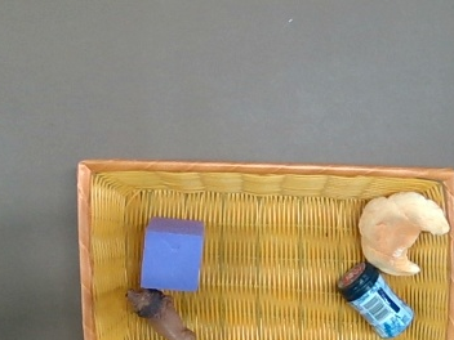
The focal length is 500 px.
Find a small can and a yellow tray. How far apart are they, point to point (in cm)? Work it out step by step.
Small can: pixel (361, 286), depth ≈ 54.2 cm
Yellow tray: pixel (281, 222), depth ≈ 57.5 cm
Offset across the image ≈ 11.0 cm
Depth offset = 57.5 - 54.2 = 3.3 cm
Straight-line distance = √(offset across the image² + depth offset²) = √(11.0² + 3.3²) = 11.5 cm
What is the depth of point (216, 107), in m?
0.566
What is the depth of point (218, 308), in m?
0.583
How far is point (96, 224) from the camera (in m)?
0.516
